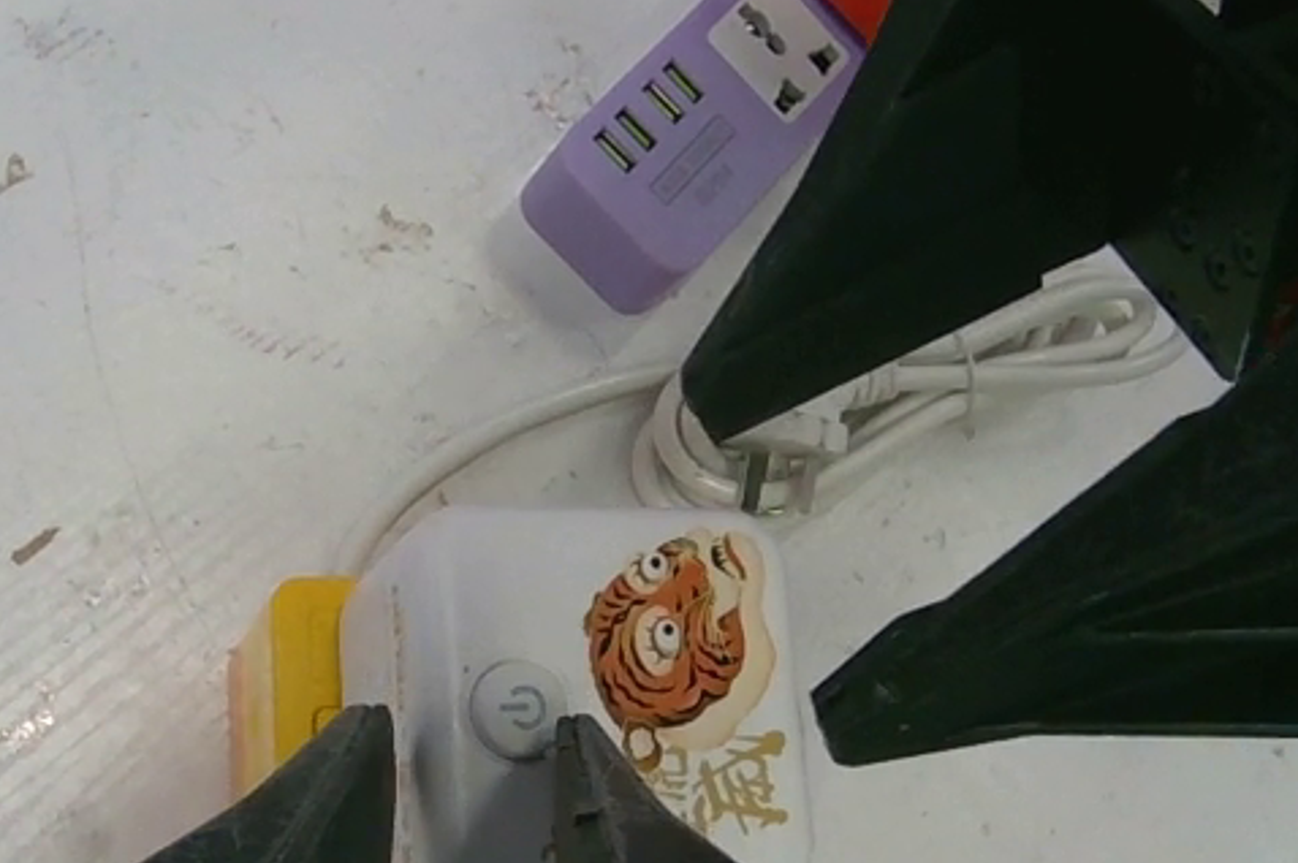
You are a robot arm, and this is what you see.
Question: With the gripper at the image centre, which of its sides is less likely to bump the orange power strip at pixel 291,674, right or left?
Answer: right

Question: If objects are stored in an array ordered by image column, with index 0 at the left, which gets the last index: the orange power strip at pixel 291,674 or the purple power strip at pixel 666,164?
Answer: the purple power strip

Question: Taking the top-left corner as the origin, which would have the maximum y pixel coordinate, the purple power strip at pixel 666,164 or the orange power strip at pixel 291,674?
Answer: the orange power strip

